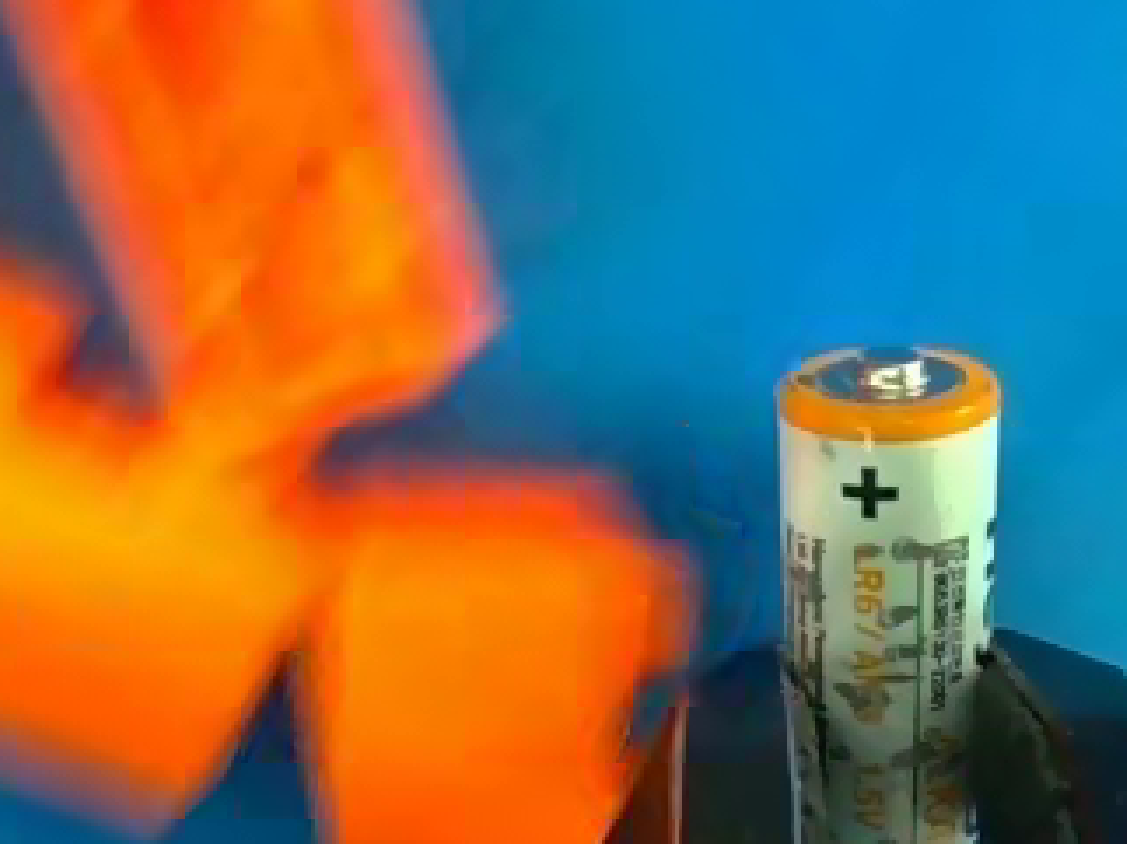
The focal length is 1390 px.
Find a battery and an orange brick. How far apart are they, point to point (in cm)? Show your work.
Battery: pixel (887, 429), depth ≈ 8.4 cm
Orange brick: pixel (498, 614), depth ≈ 9.9 cm
Gap in the image plane ≈ 2.8 cm
Depth gap = 9.9 - 8.4 = 1.5 cm
Straight-line distance = sqrt(gap in the image plane^2 + depth gap^2) = sqrt(2.8^2 + 1.5^2) = 3.2 cm
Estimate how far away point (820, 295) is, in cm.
10.5
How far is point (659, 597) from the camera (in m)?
0.101
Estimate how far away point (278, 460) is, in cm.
9.5
